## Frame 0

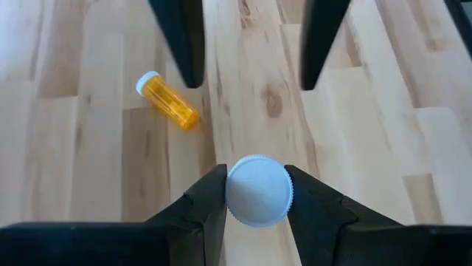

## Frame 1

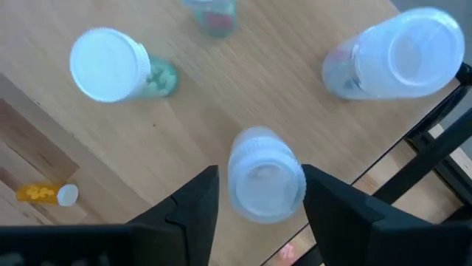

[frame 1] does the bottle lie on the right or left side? Right.
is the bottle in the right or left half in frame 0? Left.
